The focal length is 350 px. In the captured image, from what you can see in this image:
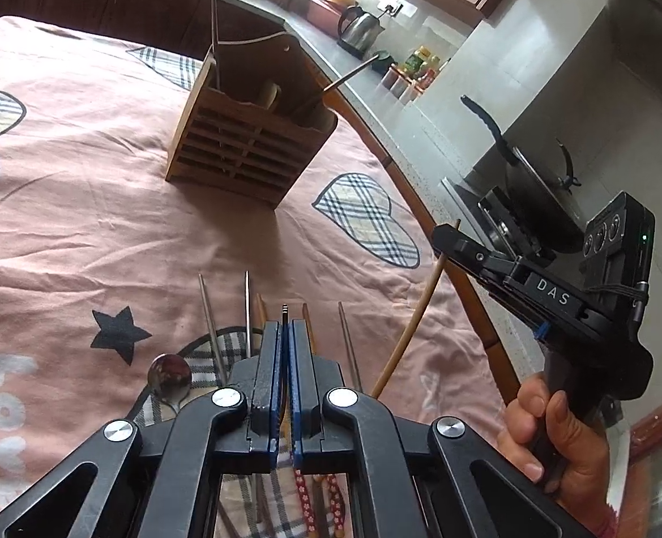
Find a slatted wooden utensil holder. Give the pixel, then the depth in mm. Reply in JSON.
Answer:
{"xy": [250, 141], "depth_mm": 335}

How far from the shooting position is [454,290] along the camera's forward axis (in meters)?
0.572

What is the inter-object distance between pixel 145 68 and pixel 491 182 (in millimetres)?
959

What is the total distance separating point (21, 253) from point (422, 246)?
1.868ft

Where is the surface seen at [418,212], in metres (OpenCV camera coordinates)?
(0.179, -0.113, 0.692)

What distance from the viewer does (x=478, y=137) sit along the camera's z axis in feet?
3.003

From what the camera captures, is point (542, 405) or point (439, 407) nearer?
point (542, 405)

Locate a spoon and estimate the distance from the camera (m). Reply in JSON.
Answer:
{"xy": [169, 373], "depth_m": 0.217}

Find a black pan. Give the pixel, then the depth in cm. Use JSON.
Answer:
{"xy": [524, 186], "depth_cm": 71.1}

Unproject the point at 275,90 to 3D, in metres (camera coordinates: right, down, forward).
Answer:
(-0.050, -0.173, 0.305)

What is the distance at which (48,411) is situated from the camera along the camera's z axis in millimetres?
152

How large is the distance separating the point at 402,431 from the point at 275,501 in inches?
7.84

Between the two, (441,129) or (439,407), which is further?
(441,129)

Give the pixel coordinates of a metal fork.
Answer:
(285, 310)

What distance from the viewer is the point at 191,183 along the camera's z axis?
0.354 metres

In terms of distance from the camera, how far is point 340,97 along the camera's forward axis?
894mm

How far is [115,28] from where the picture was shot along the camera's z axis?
0.910 m

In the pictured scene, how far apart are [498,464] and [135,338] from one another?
0.786ft

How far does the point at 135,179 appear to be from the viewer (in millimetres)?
308

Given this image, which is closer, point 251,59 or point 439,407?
point 251,59

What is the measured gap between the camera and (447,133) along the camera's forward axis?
99.8 centimetres
